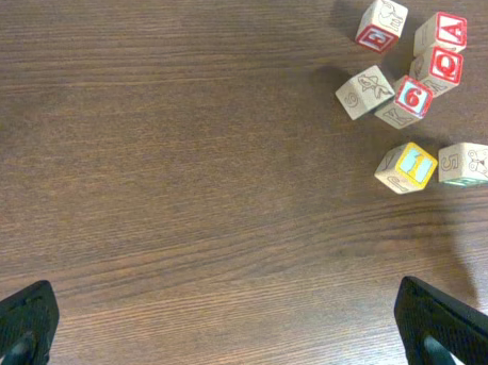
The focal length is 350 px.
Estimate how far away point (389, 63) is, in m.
0.33
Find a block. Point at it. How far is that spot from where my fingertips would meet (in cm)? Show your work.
Where the fingertips would meet: at (225, 298), depth ≈ 9.5 cm
Block: at (383, 20), depth ≈ 30.3 cm
Ahead = object depth − fingertip depth = 30.3 − 9.5 = 20.8 cm
Right of the fingertips ≈ 13.7 cm
Down from the fingertips ≈ -17.1 cm
Distance = √(ahead² + right² + down²) = √(20.8² + 13.7² + (-17.1)²) = 30.2 cm
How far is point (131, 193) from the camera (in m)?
0.28
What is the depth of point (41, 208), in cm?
26.6
